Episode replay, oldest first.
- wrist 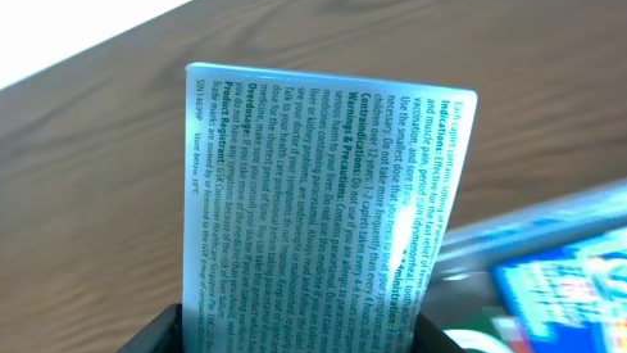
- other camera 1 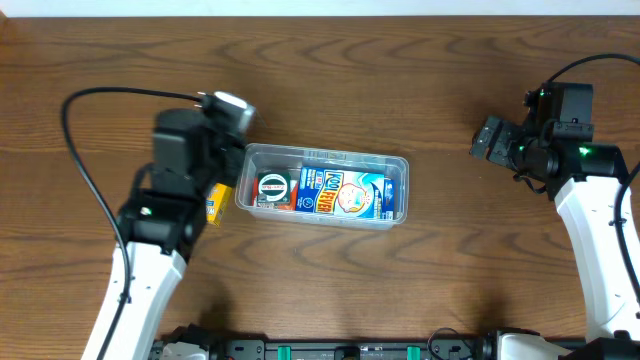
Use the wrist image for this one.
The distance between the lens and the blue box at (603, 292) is 26.3 cm.
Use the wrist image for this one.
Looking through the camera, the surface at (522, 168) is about 33.6 cm away.
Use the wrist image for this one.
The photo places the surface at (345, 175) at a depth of 7.3 cm.
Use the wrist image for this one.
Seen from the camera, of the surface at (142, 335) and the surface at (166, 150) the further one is the surface at (166, 150).
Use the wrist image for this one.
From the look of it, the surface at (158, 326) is 7.7 cm from the camera.
